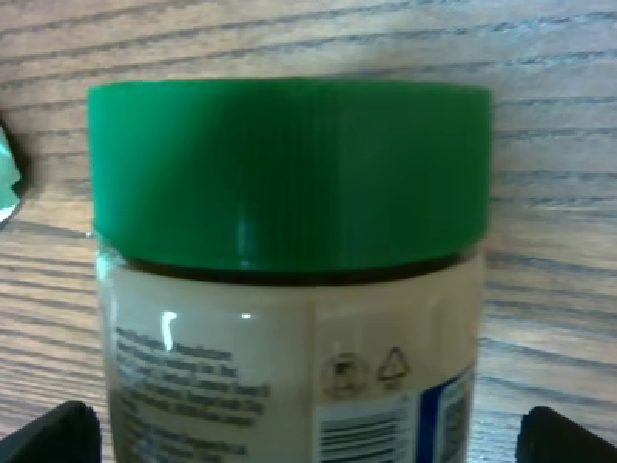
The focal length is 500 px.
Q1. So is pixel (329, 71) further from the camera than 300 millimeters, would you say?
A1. no

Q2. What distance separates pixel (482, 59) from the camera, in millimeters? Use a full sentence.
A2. Pixel (482, 59) lies at roughly 109 millimeters from the camera.

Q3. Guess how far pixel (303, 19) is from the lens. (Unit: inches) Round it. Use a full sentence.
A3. The distance from the camera to pixel (303, 19) is 5 inches.

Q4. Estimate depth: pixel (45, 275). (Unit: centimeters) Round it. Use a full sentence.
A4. Pixel (45, 275) is at a depth of 15 centimeters.

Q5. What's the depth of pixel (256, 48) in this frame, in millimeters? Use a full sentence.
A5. In this image, the depth of pixel (256, 48) is roughly 121 millimeters.

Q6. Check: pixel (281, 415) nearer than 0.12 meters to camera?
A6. yes

